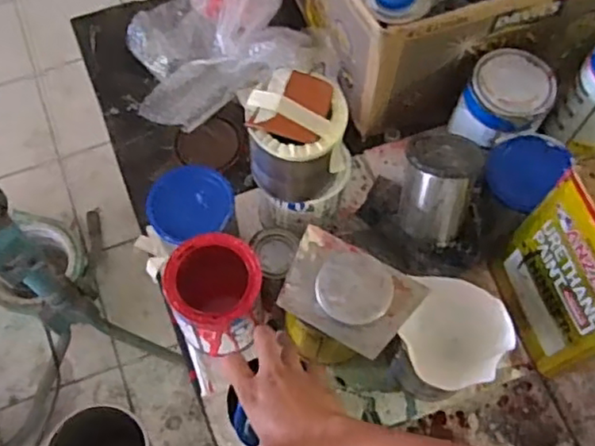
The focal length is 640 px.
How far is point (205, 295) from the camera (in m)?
0.68
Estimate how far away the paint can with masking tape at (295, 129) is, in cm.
66.8
